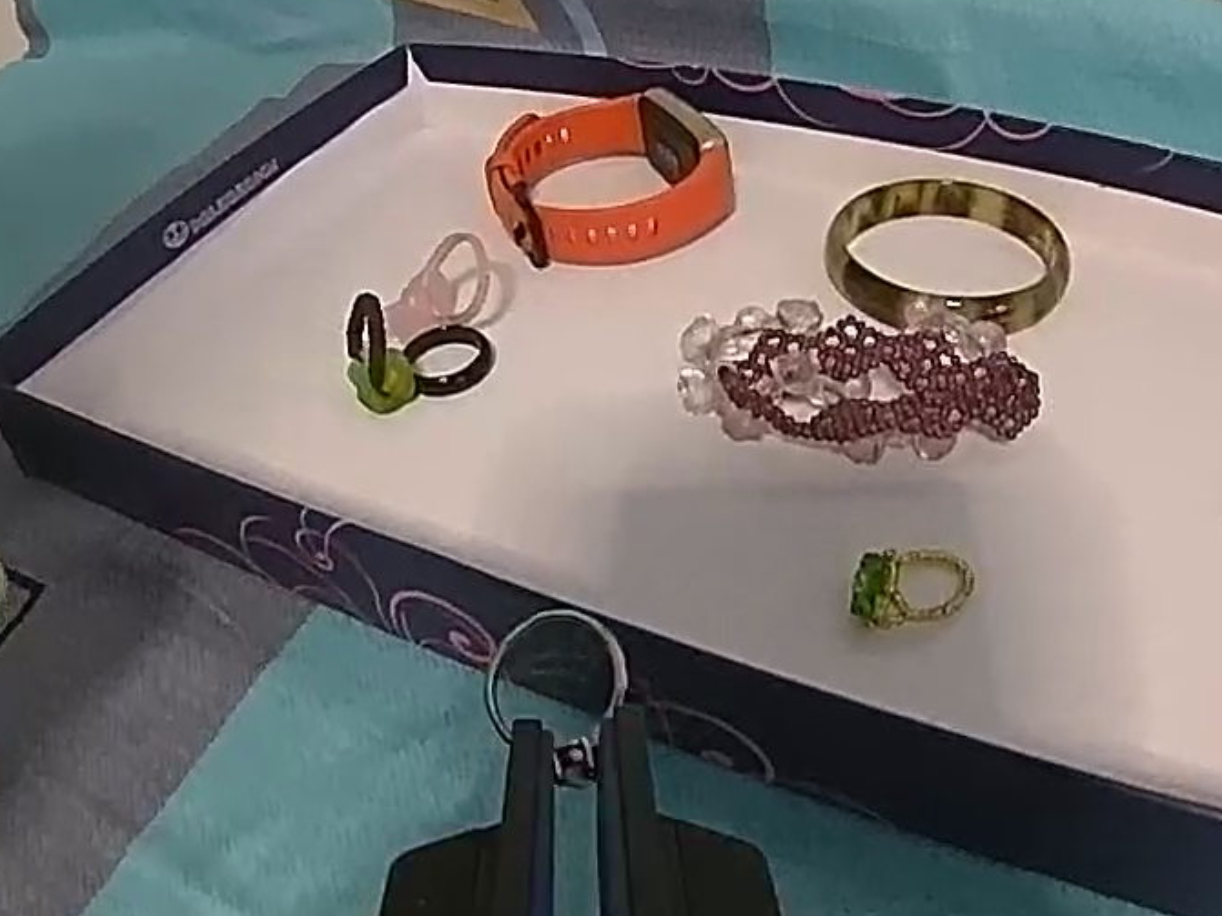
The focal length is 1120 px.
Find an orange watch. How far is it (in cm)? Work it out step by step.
Location: (645, 124)
Endpoints: (492, 205), (729, 158)
Apparent span = sqrt((729 - 492)^2 + (205 - 158)^2) = 242 px
Actual span: about 6.2 cm
Distance from the camera = focal length * actual span / apparent span = 1120 * 6.2 / 242 = 28.7 cm
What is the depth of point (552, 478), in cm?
22.9
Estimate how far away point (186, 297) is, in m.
0.289
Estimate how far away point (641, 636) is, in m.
0.161
